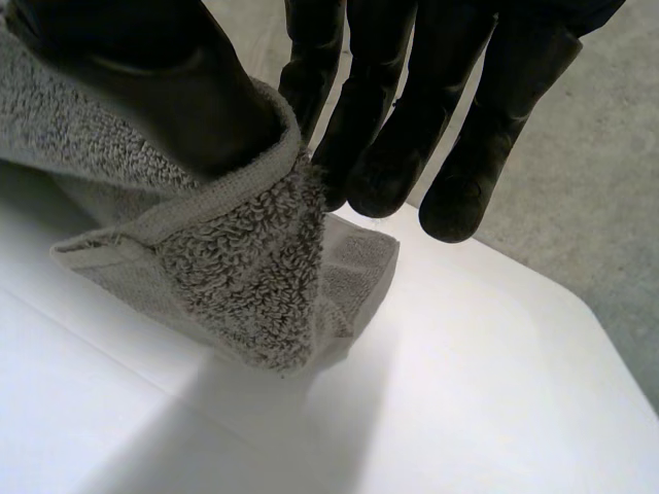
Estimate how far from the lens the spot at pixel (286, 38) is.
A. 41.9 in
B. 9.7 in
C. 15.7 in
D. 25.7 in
D. 25.7 in
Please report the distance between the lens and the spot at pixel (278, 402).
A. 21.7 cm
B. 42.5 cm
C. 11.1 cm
A. 21.7 cm
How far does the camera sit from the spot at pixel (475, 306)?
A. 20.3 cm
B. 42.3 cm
B. 42.3 cm
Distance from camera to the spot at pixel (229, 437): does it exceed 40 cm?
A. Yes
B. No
B. No
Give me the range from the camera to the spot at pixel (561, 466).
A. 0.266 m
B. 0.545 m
A. 0.266 m
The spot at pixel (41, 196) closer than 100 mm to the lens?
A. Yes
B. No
B. No
